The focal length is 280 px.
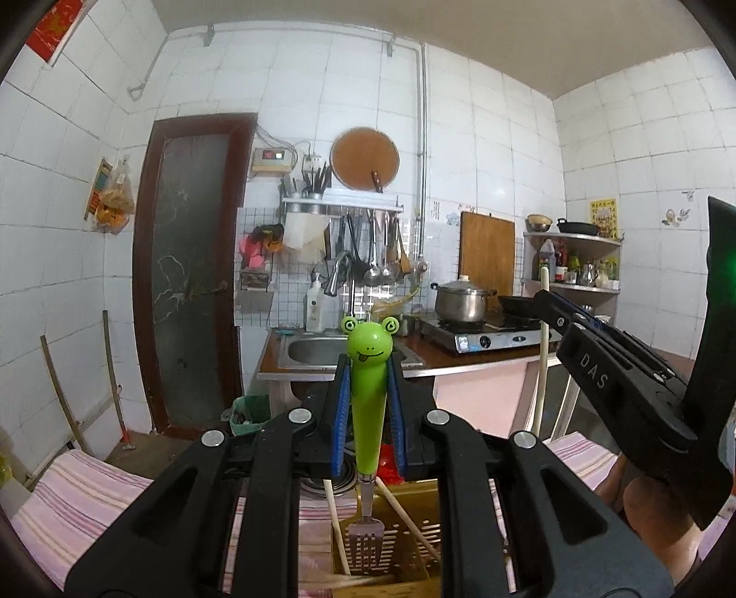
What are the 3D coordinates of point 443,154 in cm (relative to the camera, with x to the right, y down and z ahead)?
(44.7, -81.8, 150.0)

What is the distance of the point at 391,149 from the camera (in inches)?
55.13

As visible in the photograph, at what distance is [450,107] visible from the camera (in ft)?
4.868

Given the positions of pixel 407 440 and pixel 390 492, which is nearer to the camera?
pixel 407 440

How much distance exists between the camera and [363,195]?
137.6 centimetres

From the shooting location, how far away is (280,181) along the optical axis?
1.290 m

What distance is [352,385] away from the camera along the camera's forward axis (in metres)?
0.114

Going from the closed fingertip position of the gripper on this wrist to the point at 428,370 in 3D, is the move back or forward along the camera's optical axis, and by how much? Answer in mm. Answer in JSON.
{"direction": "forward", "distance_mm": 814}

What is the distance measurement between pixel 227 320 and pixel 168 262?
1.487ft

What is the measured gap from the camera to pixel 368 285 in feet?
4.406

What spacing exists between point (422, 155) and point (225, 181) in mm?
1076

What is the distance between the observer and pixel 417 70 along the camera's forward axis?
1402 mm

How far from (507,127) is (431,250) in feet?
3.818

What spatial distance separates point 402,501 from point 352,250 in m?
1.201

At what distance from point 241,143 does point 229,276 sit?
2.290 feet

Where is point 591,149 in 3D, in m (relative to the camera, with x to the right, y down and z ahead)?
(1.719, -1.098, 1.460)

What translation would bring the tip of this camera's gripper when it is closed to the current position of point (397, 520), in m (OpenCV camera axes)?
(0.026, 0.168, 0.062)

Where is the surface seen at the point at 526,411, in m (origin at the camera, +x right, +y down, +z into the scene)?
(0.789, 0.590, 1.163)

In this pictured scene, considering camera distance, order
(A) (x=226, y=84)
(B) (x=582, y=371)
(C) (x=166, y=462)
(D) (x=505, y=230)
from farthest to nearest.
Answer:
(D) (x=505, y=230) > (A) (x=226, y=84) > (C) (x=166, y=462) > (B) (x=582, y=371)

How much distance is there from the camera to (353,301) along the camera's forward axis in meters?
1.386

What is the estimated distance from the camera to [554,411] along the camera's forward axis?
1.223 meters

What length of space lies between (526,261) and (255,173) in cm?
174.8

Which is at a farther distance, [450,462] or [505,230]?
[505,230]

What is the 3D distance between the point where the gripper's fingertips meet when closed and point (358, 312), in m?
1.284

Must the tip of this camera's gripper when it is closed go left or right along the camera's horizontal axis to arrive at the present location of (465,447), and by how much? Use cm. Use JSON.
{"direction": "right", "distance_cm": 2.5}

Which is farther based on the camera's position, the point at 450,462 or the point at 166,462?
the point at 166,462

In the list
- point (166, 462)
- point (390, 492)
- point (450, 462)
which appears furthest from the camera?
point (166, 462)
